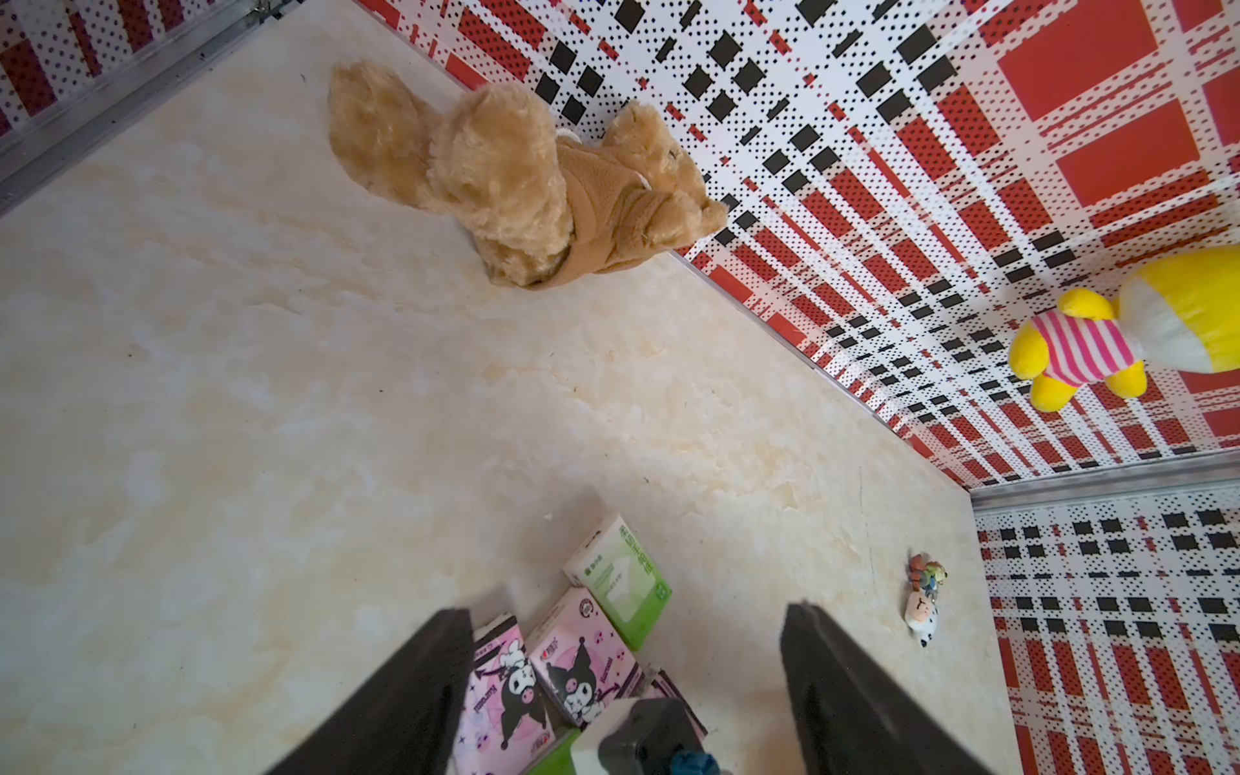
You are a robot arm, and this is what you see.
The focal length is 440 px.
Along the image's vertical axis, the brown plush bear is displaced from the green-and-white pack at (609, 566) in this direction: up.
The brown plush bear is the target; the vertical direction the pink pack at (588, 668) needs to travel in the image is up.
